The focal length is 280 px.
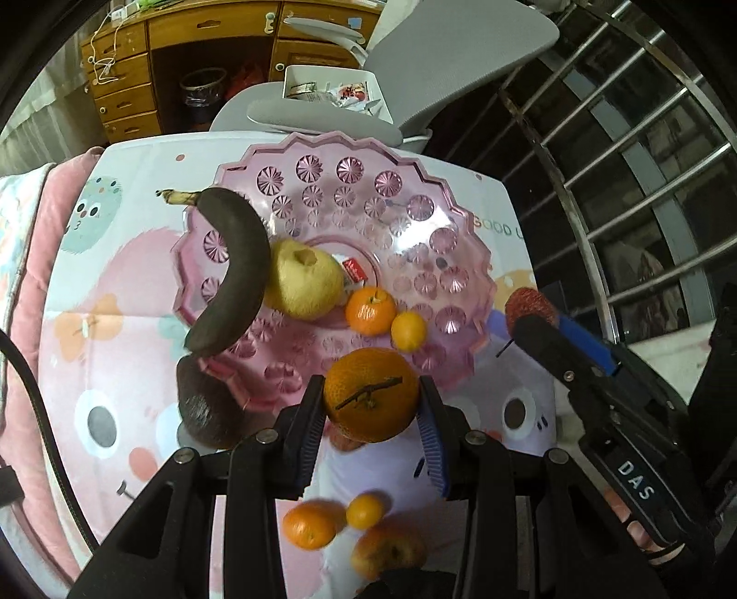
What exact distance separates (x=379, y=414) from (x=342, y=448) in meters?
0.144

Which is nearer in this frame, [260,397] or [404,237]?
[260,397]

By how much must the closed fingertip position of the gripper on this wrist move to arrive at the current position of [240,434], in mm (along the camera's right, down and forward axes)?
(-94, 56, 52)

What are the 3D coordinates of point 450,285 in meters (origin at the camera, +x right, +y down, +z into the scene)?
(0.082, -0.026, 0.270)

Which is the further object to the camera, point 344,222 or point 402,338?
point 344,222

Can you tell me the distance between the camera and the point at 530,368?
1.069 ft

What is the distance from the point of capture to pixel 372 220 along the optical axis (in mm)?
295

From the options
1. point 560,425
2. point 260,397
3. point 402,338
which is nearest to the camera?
point 260,397

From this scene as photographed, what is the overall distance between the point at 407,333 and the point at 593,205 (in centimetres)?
44.3

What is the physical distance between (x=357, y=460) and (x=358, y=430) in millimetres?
164

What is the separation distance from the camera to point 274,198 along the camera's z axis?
0.249m

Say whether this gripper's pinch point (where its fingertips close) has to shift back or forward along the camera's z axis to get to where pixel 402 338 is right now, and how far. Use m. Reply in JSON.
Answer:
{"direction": "forward", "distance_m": 0.100}

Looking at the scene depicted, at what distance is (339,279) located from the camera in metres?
0.220

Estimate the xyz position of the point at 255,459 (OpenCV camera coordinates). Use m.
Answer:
(-0.031, 0.041, 0.068)

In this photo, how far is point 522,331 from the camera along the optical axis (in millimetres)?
123

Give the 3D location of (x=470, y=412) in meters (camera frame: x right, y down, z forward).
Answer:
(0.114, 0.108, 0.283)

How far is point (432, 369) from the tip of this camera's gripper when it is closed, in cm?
10.7

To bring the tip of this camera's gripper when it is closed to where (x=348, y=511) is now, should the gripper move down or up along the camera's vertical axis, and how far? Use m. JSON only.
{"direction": "down", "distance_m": 0.138}

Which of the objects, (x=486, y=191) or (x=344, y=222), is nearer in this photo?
(x=344, y=222)

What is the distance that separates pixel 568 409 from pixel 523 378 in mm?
96

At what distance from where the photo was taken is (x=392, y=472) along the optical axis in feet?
0.789

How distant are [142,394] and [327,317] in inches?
7.70

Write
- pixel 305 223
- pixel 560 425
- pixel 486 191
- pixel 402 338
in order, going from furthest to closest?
pixel 486 191, pixel 560 425, pixel 305 223, pixel 402 338

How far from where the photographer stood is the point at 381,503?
0.211m

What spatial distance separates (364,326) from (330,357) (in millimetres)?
40

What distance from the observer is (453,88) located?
13.35 inches

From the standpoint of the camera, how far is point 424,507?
9.37 inches
